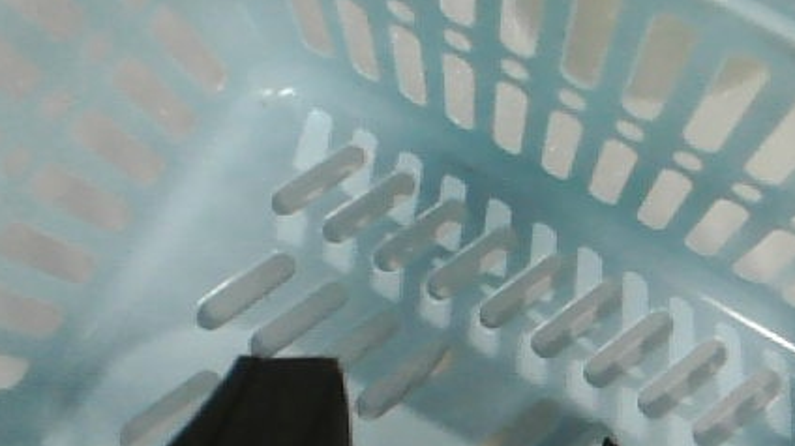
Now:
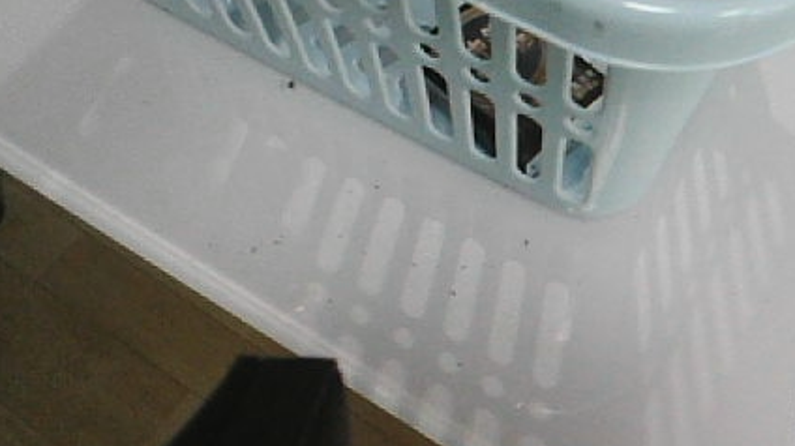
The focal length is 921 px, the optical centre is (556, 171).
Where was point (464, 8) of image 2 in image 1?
out of view
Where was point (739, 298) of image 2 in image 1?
out of view
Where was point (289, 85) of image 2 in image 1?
out of view
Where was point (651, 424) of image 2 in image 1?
out of view
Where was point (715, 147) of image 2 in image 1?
out of view
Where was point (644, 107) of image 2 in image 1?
out of view
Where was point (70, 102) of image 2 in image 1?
out of view
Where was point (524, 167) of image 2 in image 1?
out of view
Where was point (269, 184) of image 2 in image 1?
out of view
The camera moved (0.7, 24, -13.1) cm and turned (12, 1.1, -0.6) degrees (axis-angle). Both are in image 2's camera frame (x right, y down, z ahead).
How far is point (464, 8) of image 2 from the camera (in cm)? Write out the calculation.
Same point in image 1: out of view, so can't triangulate
Estimated depth ~ 29.5 cm
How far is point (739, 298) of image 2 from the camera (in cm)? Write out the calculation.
Same point in image 1: out of view, so can't triangulate
Estimated depth ~ 37.5 cm
